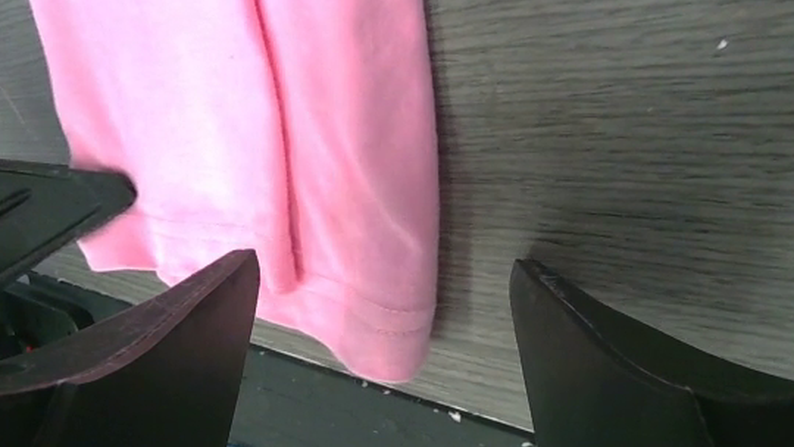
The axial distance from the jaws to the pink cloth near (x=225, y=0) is 7.4 cm.
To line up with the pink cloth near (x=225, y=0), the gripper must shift left.
